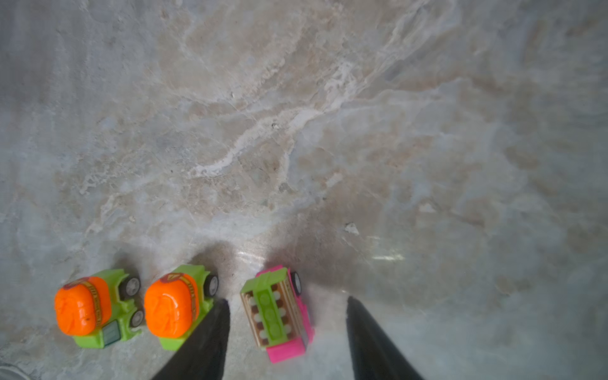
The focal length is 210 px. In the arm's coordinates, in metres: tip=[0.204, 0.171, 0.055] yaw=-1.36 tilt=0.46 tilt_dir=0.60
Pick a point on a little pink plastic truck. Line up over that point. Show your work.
Little pink plastic truck: pixel (276, 316)
Spot straight below the gripper: (290, 294)
Offset right in the image ≈ -0.006 m
Offset up in the image ≈ -0.010 m
Image right, in the arm's axes = (cos(yaw), sin(yaw)) = (cos(-1.36), sin(-1.36)) = (0.209, -0.978)
Image up, in the arm's axes = (-sin(yaw), cos(yaw)) = (0.978, 0.209)
Move = offset right × image right + offset up × image up = -0.006 × (0.209, -0.978) + (-0.010) × (0.978, 0.209) = (-0.011, 0.004) m
Goal = tip + move = (0.204, 0.171) + (-0.011, 0.004) = (0.193, 0.175) m
Distance to move = √((-0.011)² + 0.004²) = 0.012 m
Lined up before the move (within 0.02 m)? 0.012 < 0.02, so yes
